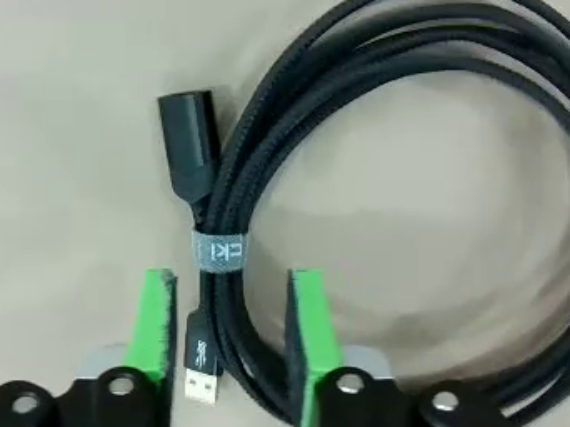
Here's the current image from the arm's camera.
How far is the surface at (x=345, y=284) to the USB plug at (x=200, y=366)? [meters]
Around 0.058 meters.
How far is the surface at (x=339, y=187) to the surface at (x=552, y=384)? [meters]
Around 0.107 meters.
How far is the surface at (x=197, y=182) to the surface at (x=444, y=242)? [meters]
Around 0.082 meters.
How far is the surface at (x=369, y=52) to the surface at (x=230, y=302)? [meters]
Around 0.085 meters.
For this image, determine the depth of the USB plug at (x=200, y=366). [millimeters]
I'd say 207 millimeters.
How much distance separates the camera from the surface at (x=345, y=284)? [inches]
Depth: 7.9 inches.
